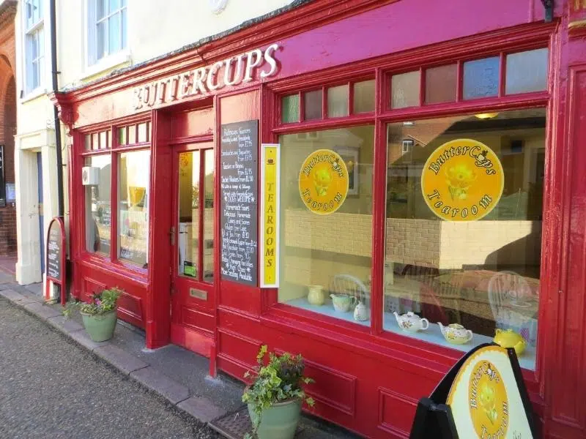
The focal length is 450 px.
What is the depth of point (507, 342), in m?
3.035
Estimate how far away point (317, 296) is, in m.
4.191
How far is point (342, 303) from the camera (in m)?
3.988
